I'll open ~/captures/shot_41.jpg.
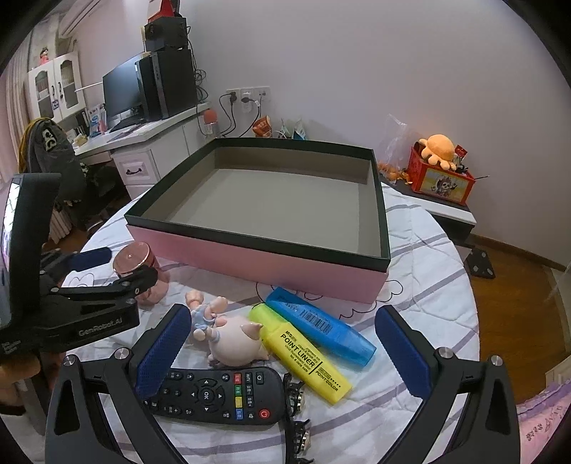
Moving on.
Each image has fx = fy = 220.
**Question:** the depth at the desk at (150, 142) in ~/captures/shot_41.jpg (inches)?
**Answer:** approx. 29.1 inches

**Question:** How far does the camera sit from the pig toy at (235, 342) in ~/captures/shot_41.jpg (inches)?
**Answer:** approx. 5.4 inches

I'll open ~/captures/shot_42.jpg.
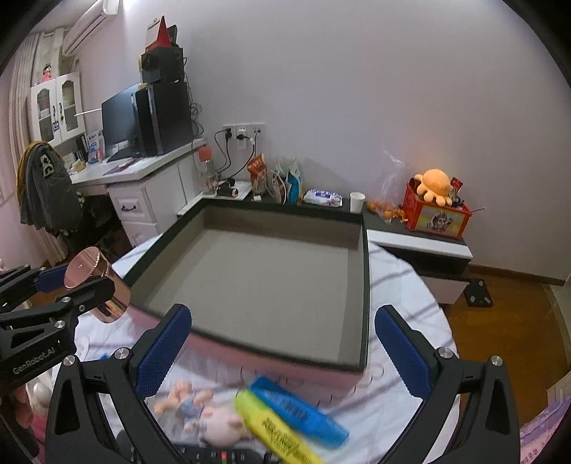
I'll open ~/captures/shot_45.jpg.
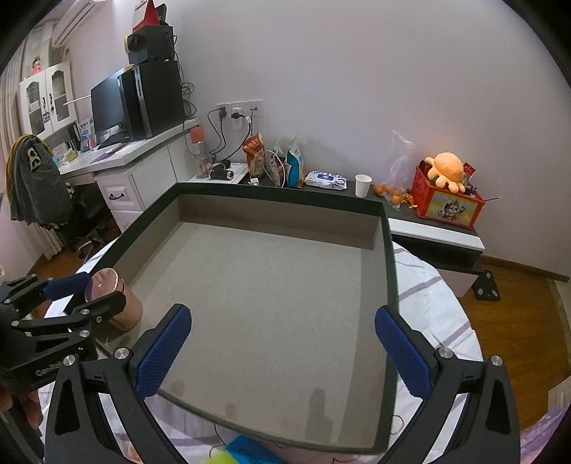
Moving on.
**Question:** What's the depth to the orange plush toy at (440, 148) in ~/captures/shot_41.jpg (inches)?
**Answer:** approx. 28.2 inches

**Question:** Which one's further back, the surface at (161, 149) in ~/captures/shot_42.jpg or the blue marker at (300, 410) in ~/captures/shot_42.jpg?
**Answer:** the surface at (161, 149) in ~/captures/shot_42.jpg

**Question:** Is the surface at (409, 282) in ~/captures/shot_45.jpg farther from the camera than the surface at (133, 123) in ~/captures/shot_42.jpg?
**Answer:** no

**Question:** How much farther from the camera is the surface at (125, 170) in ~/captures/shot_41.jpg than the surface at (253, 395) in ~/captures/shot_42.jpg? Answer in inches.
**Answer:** 26.1 inches

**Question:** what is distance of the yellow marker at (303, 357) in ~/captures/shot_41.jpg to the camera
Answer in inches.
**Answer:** approx. 5.8 inches

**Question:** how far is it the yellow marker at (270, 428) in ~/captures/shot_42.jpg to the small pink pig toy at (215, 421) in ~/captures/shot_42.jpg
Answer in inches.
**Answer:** approx. 1.9 inches

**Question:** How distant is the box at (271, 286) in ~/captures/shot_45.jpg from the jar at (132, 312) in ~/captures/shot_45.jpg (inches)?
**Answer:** approx. 5.8 inches

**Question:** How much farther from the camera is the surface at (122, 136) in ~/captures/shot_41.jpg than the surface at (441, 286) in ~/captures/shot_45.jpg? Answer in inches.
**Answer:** 21.6 inches

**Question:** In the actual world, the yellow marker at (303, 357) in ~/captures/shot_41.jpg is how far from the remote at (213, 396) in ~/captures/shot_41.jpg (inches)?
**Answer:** approx. 2.9 inches

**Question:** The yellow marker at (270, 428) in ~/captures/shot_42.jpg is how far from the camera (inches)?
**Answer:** approx. 5.4 inches

